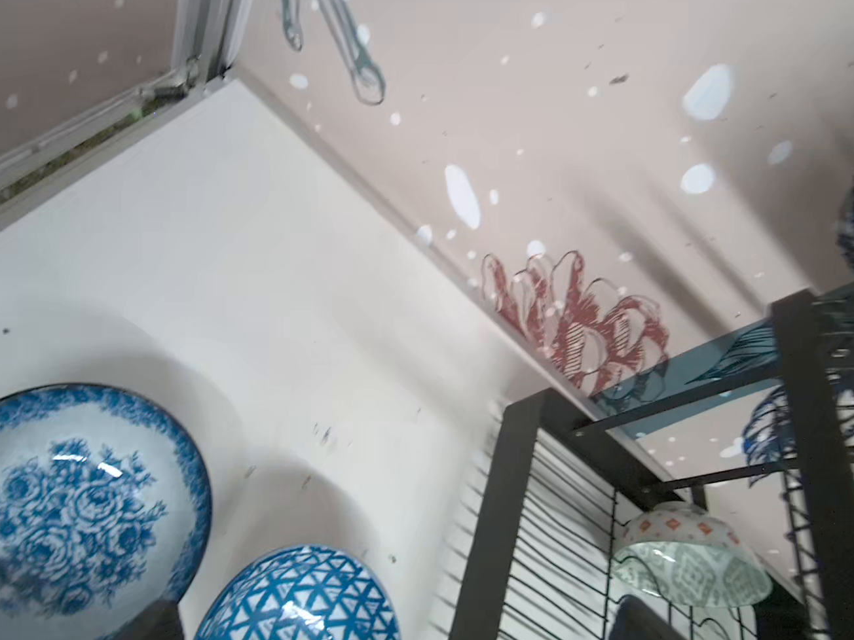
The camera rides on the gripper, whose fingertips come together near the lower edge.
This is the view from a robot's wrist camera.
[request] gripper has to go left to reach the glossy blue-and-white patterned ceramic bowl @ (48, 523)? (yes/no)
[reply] Yes
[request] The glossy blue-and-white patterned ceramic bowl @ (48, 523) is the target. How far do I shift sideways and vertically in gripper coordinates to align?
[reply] 0.177 m left, then 0.084 m down
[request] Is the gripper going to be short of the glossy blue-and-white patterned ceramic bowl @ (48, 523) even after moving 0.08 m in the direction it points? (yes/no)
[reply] Yes
